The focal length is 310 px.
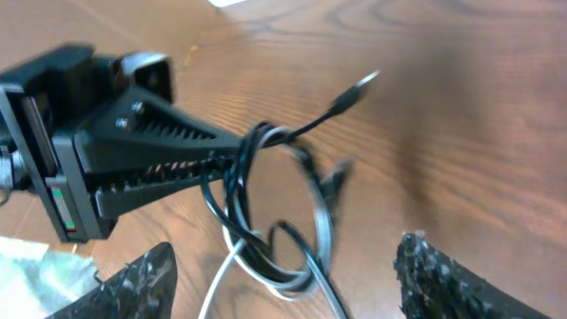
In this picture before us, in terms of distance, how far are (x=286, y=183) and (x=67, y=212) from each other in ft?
1.048

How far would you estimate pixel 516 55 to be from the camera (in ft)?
0.995

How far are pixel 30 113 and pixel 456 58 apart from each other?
38.2 cm

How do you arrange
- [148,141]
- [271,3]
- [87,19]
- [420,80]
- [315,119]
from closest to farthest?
[148,141] < [420,80] < [315,119] < [271,3] < [87,19]

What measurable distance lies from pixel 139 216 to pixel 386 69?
634 millimetres

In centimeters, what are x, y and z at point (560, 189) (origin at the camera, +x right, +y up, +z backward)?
(21.9, -2.3, -24.5)

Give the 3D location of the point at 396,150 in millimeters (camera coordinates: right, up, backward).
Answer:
(127, 10, -351)

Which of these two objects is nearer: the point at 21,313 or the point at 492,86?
the point at 492,86

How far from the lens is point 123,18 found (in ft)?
2.560

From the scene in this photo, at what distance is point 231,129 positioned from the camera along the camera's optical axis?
0.599m

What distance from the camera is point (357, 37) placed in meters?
0.463

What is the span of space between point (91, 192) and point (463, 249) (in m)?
0.288

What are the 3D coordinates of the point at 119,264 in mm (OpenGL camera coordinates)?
(-383, -244, -711)

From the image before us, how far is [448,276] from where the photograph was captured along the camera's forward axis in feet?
0.238

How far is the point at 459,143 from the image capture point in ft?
1.012

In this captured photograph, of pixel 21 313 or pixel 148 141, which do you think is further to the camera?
pixel 21 313

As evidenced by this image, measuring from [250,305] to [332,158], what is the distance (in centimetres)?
22.2

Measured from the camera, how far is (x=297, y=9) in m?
0.607

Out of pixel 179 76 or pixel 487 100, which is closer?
pixel 487 100

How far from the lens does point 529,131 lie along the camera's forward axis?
0.273 metres

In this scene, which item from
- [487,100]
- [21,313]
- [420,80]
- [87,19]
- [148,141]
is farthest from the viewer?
[21,313]

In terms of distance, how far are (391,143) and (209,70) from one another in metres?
0.558

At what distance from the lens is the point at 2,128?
138 mm
